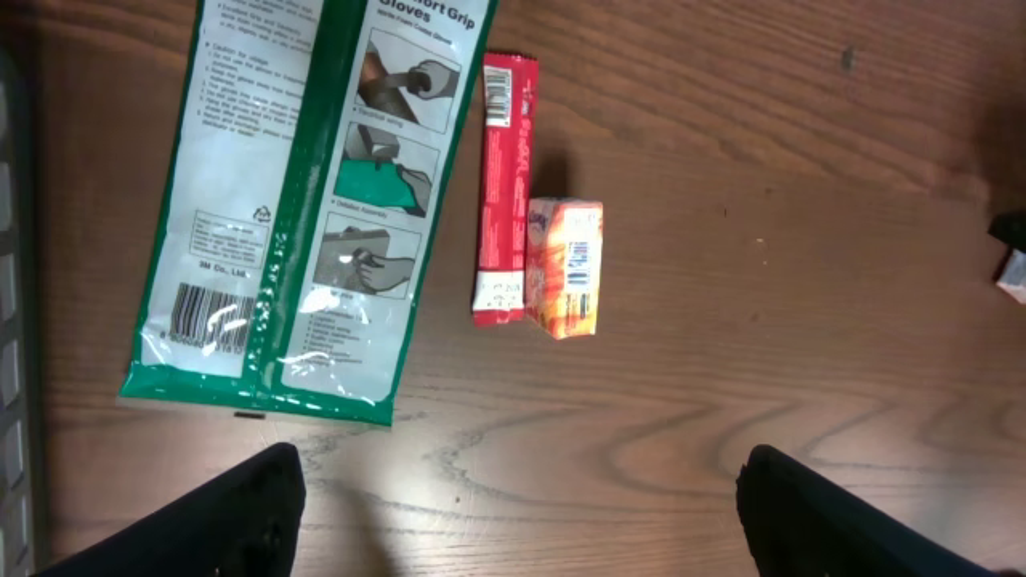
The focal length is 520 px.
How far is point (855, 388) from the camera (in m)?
0.437
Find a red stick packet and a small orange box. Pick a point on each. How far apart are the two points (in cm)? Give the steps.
Red stick packet: pixel (510, 71), depth ≈ 29.3 cm
Small orange box: pixel (565, 218), depth ≈ 27.2 cm
Offset across the image ≈ 9.1 cm
Depth offset = 29.3 − 27.2 = 2.1 cm
Straight-line distance = √(offset across the image² + depth offset²) = √(9.1² + 2.1²) = 9.3 cm
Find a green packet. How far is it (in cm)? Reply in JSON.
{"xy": [326, 98], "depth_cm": 26.0}
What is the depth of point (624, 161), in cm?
33.2
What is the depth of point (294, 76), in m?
0.255
